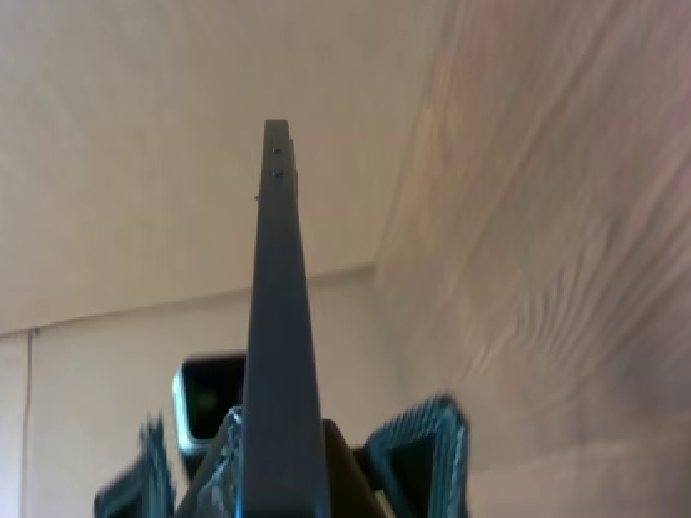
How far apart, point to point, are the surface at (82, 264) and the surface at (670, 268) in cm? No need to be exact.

68 cm.

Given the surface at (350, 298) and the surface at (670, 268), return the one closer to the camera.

The surface at (670, 268).

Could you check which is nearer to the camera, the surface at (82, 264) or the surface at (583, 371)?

The surface at (583, 371).

